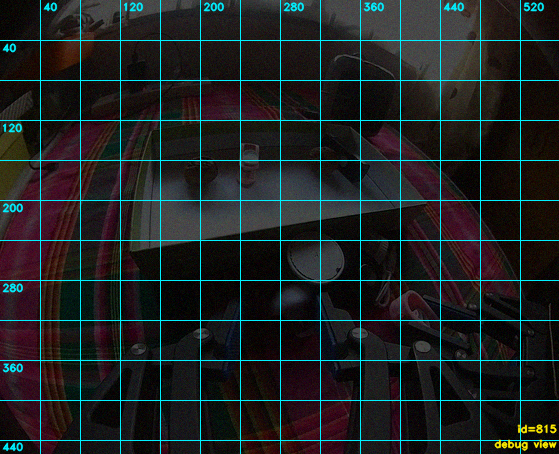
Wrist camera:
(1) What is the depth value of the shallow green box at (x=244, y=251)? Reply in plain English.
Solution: Depth: 12 cm.
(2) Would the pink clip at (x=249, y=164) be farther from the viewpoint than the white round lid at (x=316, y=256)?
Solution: yes
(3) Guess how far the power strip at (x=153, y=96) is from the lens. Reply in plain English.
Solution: Its depth is about 29 cm.
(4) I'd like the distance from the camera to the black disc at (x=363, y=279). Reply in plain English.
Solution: 13 cm.
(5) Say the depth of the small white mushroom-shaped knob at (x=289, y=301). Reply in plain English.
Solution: Roughly 11 cm.
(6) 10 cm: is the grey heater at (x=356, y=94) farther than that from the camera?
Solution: yes
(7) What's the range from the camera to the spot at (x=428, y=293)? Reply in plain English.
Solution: It's 16 cm away.
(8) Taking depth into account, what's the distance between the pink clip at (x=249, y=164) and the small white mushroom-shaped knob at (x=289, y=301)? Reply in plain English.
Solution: approx 12 cm
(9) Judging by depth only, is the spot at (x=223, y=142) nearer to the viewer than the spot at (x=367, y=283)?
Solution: no
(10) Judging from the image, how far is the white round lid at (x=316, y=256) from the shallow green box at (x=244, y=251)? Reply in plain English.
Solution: Roughly 4 cm in a straight line.
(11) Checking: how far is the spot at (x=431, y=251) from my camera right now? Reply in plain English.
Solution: 19 cm, roughly.
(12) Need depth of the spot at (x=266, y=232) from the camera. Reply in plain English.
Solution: The depth is 12 cm.
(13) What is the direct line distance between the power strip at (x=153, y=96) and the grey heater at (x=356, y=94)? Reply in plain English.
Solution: Roughly 36 cm in a straight line.
